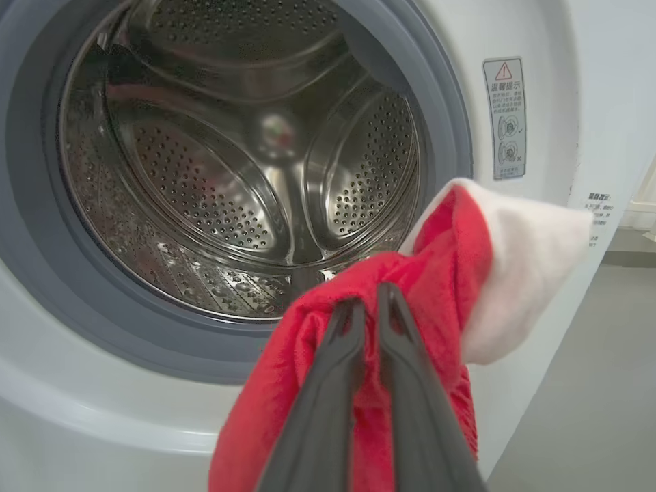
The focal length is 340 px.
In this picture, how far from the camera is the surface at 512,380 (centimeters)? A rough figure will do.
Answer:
31
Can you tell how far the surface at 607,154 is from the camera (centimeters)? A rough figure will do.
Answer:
21
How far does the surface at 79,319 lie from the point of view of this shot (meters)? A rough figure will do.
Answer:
0.29
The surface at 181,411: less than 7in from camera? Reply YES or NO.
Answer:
NO
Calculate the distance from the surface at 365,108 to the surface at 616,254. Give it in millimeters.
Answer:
1426
